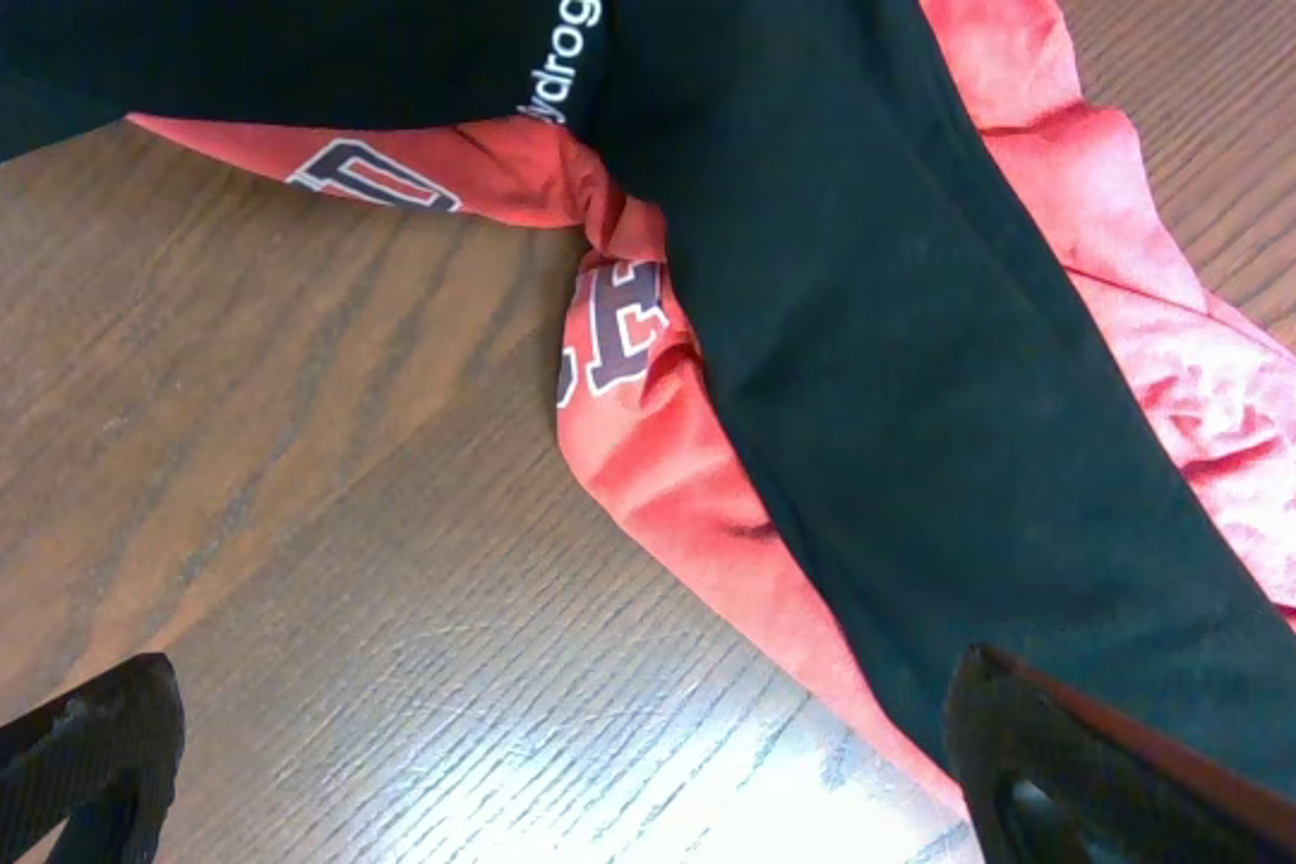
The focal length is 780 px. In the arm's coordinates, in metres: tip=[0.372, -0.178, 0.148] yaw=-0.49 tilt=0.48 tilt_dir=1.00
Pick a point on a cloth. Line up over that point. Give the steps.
Cloth: at (1232, 399)
Spot straight below the gripper: (537, 562)
Offset right in the picture ≈ 0.224 m
Offset up in the picture ≈ 0.054 m
Picture right, in the arm's axes = (cos(yaw), sin(yaw)) = (cos(-0.49), sin(-0.49)) = (0.882, -0.471)
Picture up, in the arm's axes = (-sin(yaw), cos(yaw)) = (0.471, 0.882)
Move = offset right · picture right + offset up · picture up = 0.224 · (0.882, -0.471) + 0.054 · (0.471, 0.882) = (0.223, -0.058) m
Goal = tip + move = (0.372, -0.178) + (0.223, -0.058) = (0.595, -0.236) m
Distance to move = √(0.223² + (-0.058)²) = 0.230 m
Lined up before the move (within 0.02 m)? 0.230 ≥ 0.02, so no
